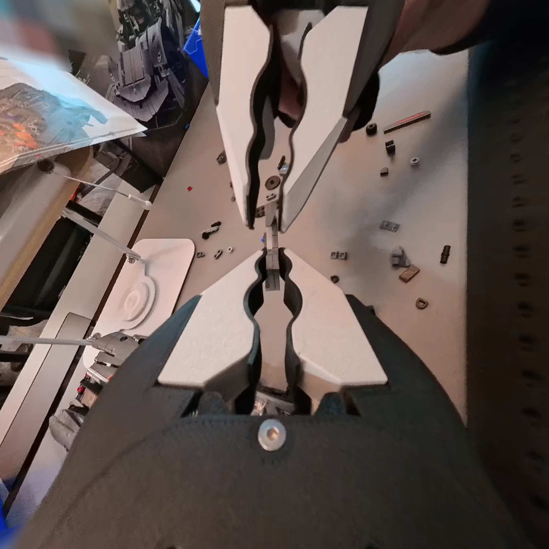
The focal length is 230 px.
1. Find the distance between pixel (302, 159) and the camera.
4.6 in
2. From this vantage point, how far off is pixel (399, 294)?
8.2 in
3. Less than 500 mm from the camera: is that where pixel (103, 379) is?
yes
